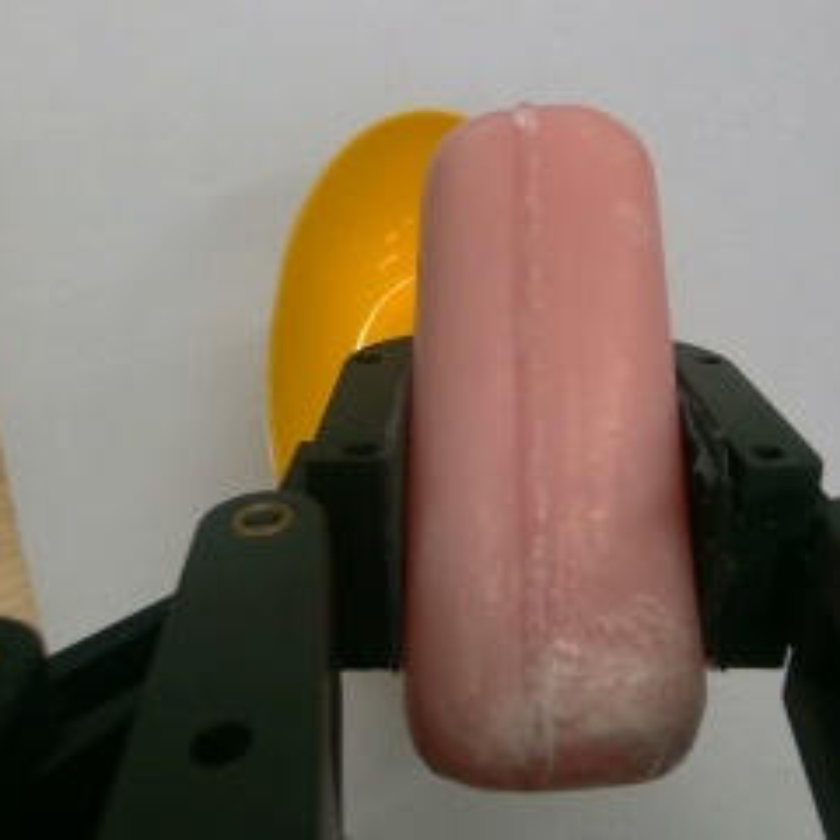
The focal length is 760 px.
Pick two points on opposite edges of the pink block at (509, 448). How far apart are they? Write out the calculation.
Actual span ≈ 3.1 cm
Edge pixels: (411, 448), (680, 448)
Span in pixels = 680 - 411 = 269 px
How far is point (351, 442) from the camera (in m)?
0.08
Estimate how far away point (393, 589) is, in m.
0.09
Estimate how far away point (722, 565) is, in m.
0.08
